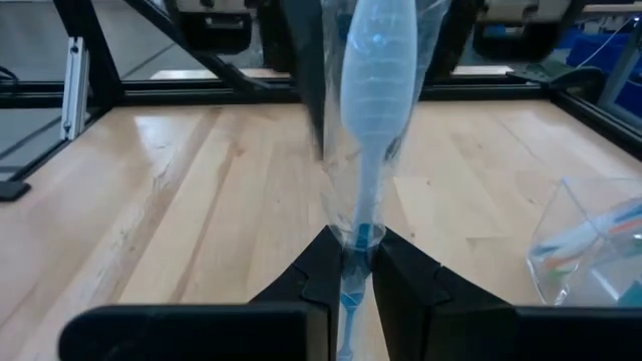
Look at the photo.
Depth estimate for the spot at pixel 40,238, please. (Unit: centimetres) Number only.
29.0
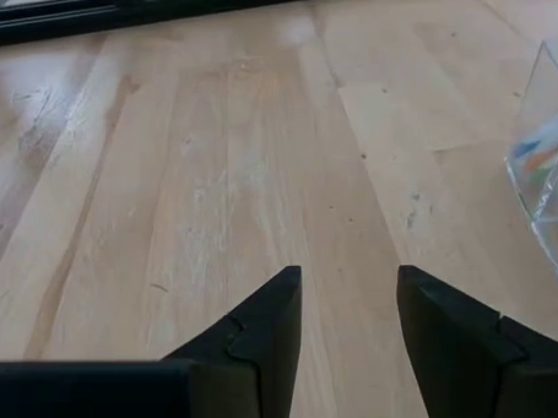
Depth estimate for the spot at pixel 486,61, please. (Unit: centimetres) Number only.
33.0
